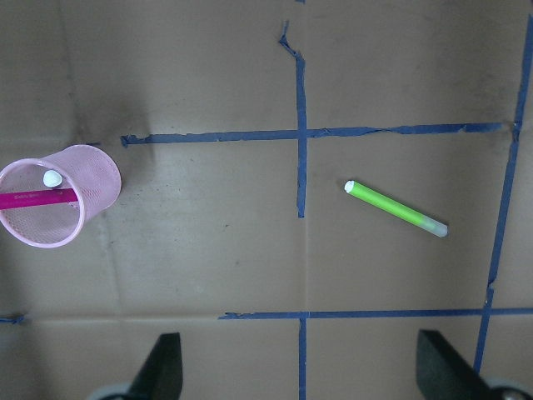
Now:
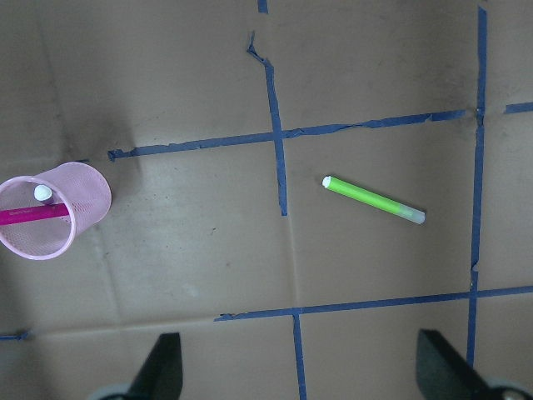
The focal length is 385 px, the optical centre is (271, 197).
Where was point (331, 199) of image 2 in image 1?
[351, 205]
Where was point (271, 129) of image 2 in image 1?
[296, 127]
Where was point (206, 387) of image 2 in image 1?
[205, 384]
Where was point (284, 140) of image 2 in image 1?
[308, 139]
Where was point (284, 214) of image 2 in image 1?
[301, 216]
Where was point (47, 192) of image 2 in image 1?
[57, 179]
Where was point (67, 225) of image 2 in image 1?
[75, 213]
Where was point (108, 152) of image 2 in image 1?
[121, 137]
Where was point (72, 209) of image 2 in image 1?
[81, 196]
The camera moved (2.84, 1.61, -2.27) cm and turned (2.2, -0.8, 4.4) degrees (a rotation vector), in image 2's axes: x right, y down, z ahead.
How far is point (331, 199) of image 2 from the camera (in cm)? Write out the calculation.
In image 1: (351, 205)
Lens distortion: small
With the camera's turn undone = (351, 205) rotated by (-2.2, 0.8, -4.4) degrees = (358, 213)
Shift in x = 358 - 331 = 27 px
Pixels from centre = 358 - 271 = 87 px
Depth = (focal length * move right - pixels from centre * move ahead) / shift = (385 * 2.84 - 87 * (-2.27)) / 27 = (1093.4 - (-197.49)) / 27 = 1290.89 / 27 = 47.8 cm
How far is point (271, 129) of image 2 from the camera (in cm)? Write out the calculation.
In image 1: (296, 127)
Lens distortion: small
With the camera's turn undone = (296, 127) rotated by (-2.2, 0.8, -4.4) degrees = (296, 140)
Shift in x = 296 - 271 = 25 px
Pixels from centre = 296 - 271 = 25 px
Depth = (focal length * move right - pixels from centre * move ahead) / shift = (385 * 2.84 - 25 * (-2.27)) / 25 = (1093.4 - (-56.75)) / 25 = 1150.15 / 25 = 46.0 cm
